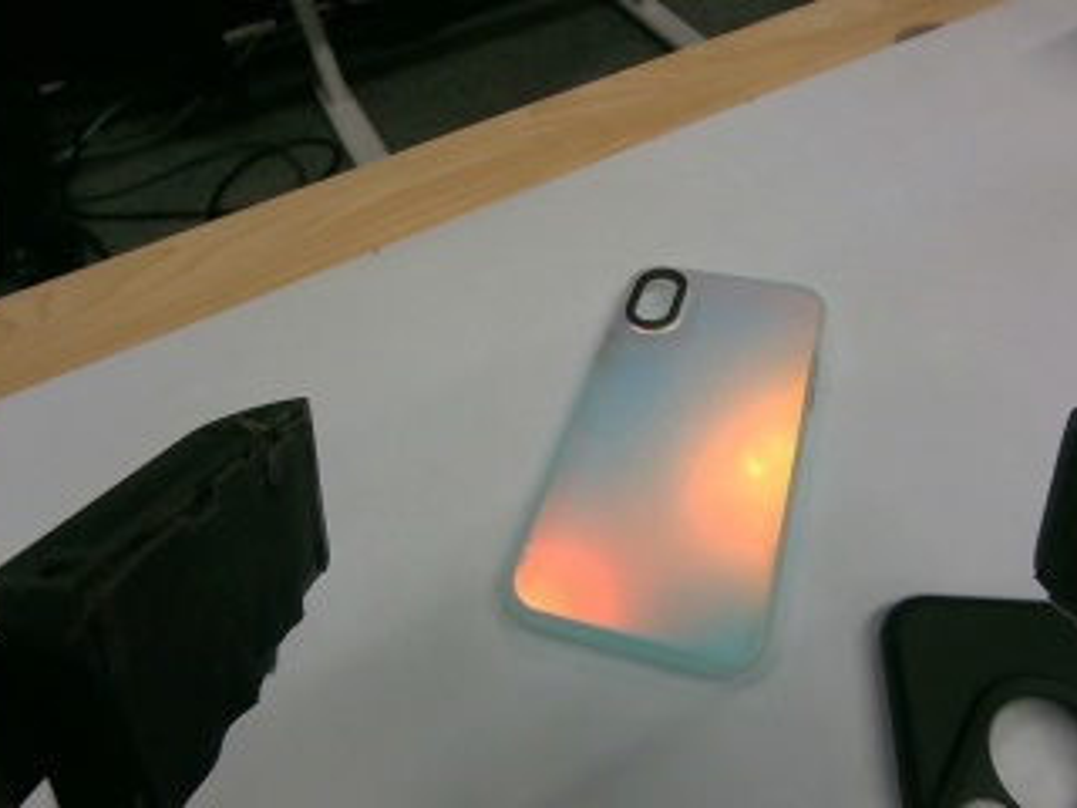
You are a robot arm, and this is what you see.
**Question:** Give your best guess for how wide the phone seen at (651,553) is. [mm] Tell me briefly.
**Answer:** To fit around the phone seen at (651,553), the fingers should spread 76 mm.

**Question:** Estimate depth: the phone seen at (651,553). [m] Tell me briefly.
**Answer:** Measured from the camera, the phone seen at (651,553) is 0.219 m away.

